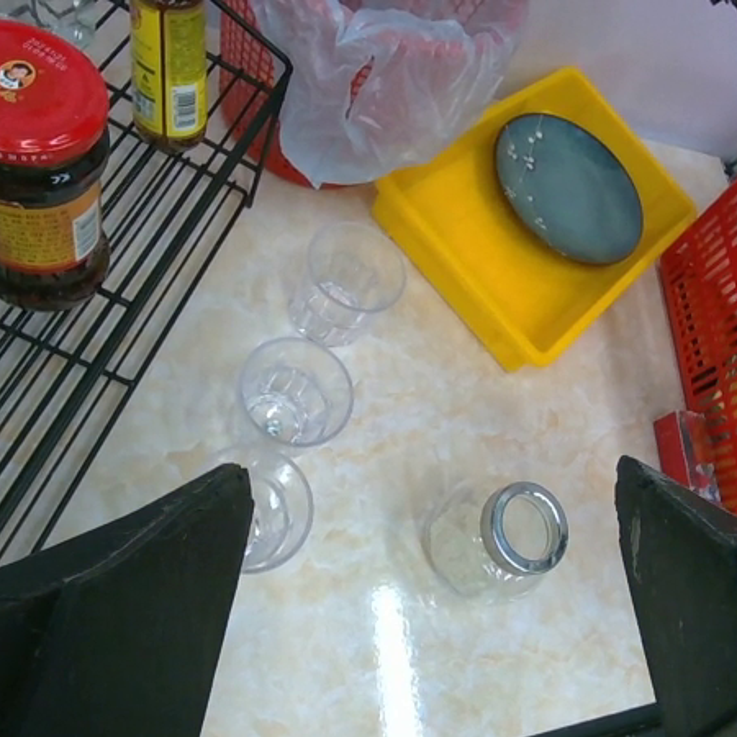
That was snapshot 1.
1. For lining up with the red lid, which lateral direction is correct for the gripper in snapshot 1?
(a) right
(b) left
b
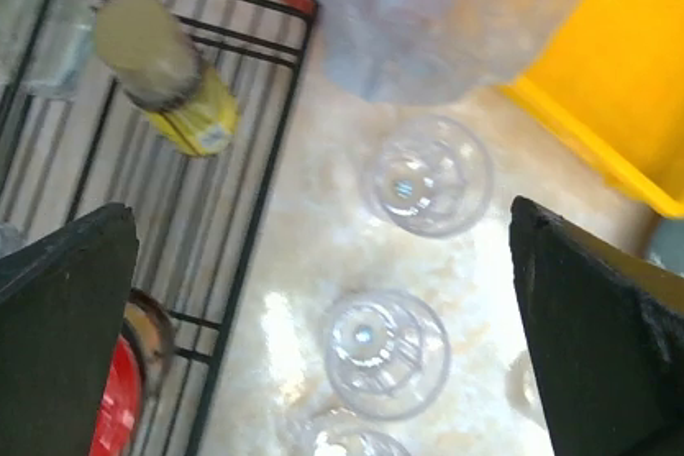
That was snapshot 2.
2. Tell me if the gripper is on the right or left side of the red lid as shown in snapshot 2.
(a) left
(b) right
b
